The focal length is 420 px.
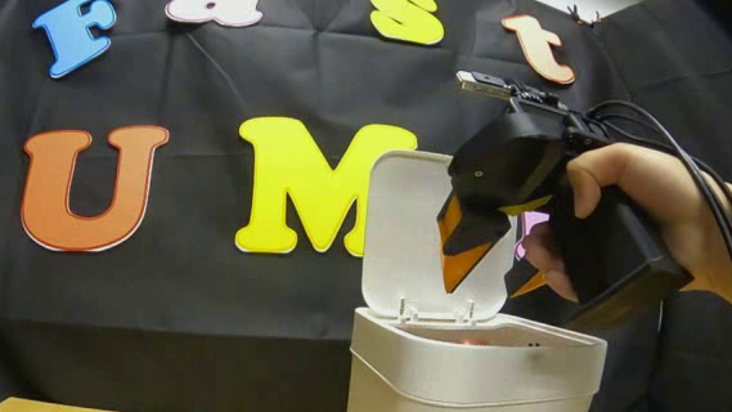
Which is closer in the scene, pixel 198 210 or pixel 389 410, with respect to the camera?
pixel 389 410

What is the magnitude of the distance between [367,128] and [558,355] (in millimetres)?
669

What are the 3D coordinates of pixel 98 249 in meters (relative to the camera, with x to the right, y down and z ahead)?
(-0.455, 0.063, 0.598)

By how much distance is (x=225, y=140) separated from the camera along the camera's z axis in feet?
2.419

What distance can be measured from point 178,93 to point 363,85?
0.379 meters

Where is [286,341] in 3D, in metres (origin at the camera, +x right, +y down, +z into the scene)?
(-0.125, 0.247, 0.619)

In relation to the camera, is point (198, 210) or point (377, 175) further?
point (198, 210)

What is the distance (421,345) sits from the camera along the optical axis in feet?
0.797

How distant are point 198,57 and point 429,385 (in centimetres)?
81.0

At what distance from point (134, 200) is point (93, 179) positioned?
96 millimetres

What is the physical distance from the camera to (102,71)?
694mm

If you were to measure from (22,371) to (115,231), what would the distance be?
0.353 meters

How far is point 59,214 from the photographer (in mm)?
587

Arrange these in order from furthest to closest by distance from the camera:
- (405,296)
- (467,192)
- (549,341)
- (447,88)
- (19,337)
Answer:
(447,88) > (19,337) > (405,296) > (549,341) > (467,192)

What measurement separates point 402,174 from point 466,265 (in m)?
0.164

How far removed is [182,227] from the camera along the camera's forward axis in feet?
2.174

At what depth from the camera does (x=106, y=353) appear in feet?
1.762

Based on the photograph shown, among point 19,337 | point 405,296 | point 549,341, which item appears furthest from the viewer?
point 19,337

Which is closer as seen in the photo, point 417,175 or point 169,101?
point 417,175

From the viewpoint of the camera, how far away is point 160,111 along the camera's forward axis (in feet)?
2.339

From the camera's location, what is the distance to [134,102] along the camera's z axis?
0.701 m

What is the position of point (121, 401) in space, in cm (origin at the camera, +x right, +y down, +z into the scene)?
(-40.3, 36.2, 52.4)

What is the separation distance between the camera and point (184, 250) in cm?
64.9
